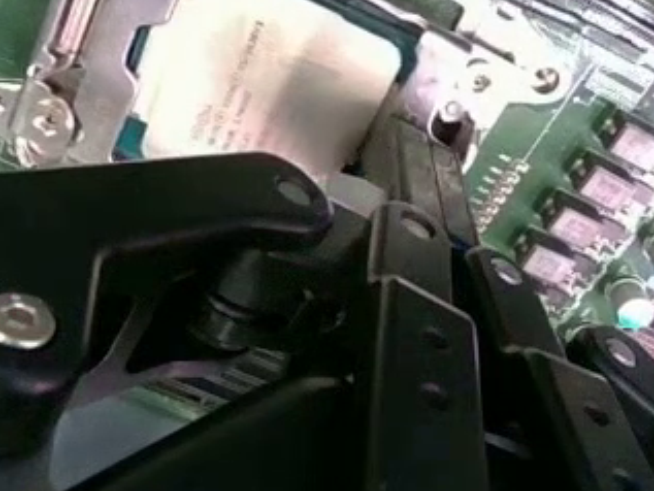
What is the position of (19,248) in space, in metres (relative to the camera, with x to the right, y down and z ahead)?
(-0.030, 0.000, 0.079)

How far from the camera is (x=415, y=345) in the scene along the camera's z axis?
0.292ft

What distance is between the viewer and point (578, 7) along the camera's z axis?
0.15m

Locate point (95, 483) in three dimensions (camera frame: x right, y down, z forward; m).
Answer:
(-0.019, 0.019, 0.067)

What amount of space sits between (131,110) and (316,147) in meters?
0.04

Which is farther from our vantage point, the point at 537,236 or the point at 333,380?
the point at 537,236

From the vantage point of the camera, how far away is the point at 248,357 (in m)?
0.11

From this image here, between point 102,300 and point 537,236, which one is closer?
point 102,300

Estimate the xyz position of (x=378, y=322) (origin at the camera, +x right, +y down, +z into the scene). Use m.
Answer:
(0.006, 0.009, 0.091)

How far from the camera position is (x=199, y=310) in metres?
0.11

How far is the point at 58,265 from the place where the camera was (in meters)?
0.08

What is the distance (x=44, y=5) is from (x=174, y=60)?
2.8 centimetres

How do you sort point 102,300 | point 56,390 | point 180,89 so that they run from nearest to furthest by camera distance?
point 56,390
point 102,300
point 180,89

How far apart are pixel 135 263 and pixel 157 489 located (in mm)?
30

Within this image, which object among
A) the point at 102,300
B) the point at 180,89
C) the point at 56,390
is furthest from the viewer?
the point at 180,89

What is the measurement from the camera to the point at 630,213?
0.17 m

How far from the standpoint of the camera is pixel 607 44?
0.499ft

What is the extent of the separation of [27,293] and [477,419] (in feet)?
0.15

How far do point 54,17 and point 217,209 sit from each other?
0.07 m

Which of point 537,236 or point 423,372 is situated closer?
point 423,372

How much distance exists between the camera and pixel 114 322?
0.10 m

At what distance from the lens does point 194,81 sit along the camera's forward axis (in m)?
0.15

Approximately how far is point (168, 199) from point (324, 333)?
0.087 feet
